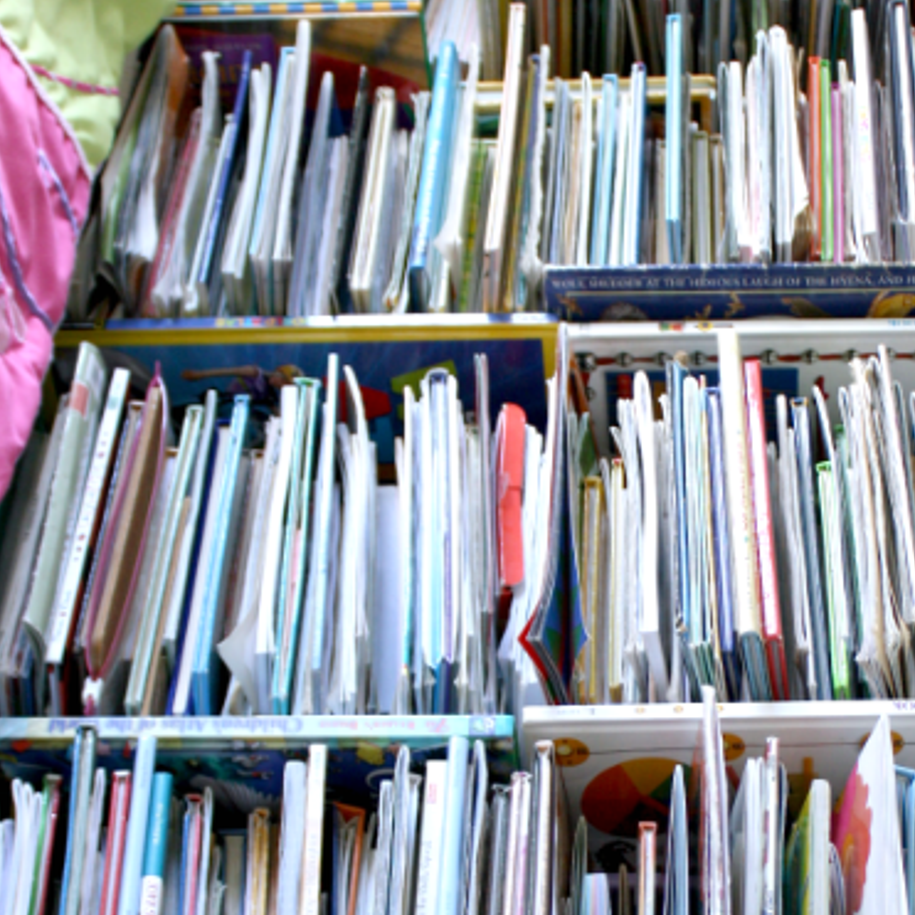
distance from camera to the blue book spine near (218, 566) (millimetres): 1104
